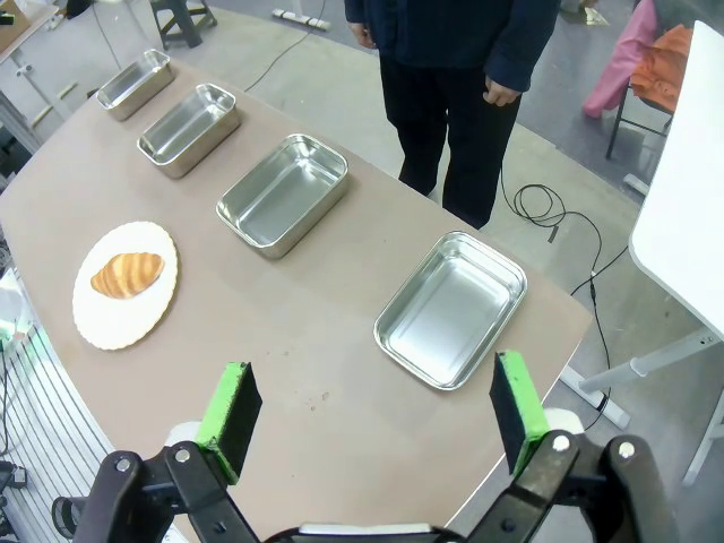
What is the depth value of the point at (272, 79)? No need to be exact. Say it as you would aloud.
two hundred eight centimetres

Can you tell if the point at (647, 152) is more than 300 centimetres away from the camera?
no

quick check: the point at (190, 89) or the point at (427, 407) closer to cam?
the point at (427, 407)

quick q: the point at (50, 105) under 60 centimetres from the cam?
no

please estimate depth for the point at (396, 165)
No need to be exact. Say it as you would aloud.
one hundred seventy-five centimetres

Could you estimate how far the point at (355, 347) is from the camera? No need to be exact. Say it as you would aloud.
fifty-two centimetres

